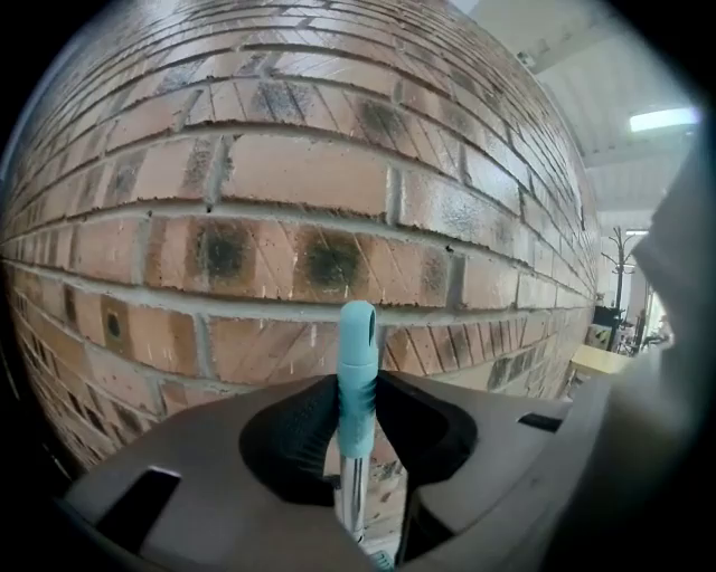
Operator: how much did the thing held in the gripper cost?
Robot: i can't tell what it cost from a photo.
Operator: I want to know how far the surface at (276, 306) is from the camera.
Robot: 0.099 meters.
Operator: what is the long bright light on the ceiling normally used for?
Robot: it's used to light up the room.
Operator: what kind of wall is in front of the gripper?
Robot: a brick wall
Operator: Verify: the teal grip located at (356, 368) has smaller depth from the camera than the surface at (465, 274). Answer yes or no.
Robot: Yes.
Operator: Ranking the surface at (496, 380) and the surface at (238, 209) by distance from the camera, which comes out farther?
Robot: The surface at (496, 380).
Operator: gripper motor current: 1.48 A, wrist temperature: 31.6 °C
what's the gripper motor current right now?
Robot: the gripper motor current is 1.48 A.
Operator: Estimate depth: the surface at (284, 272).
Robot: 0.098 meters.
